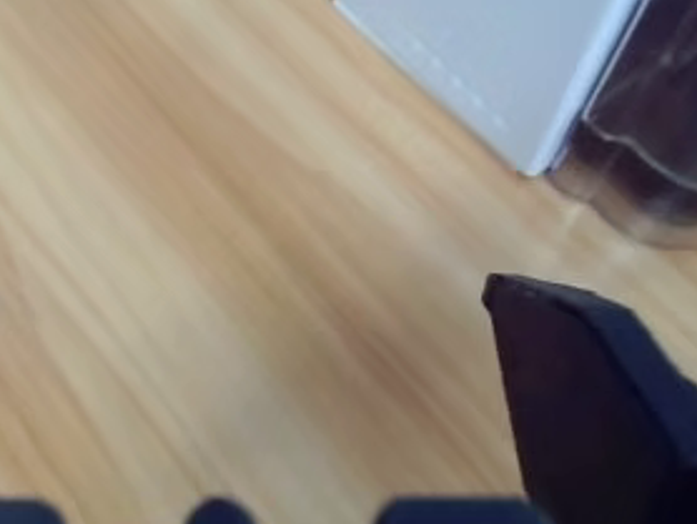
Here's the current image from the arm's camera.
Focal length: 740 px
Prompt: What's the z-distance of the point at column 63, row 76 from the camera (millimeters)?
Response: 342 millimetres

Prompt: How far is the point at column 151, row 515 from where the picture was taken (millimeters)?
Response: 266 millimetres

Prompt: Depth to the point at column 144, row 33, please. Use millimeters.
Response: 352 millimetres

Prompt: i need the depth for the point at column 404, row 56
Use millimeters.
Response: 338 millimetres

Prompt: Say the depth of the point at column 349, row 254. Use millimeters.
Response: 310 millimetres

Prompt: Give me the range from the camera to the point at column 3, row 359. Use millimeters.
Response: 287 millimetres

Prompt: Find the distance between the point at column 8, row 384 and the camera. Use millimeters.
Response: 283 millimetres

